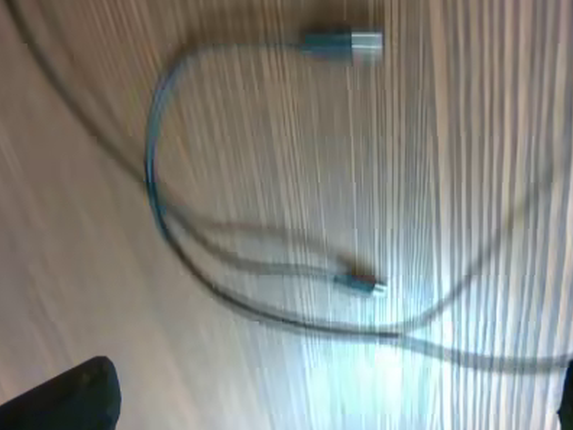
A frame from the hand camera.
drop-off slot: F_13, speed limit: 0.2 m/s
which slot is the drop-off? The drop-off slot is F_13.
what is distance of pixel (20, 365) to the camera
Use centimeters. Depth: 36.9 cm.
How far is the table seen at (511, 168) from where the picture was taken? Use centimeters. I'd estimate 19.8 cm.
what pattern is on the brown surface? woodgrain
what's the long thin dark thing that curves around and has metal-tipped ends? It's a cable with metal plug connectors.
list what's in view cable with connectors, wood-look surface, black gripper tips
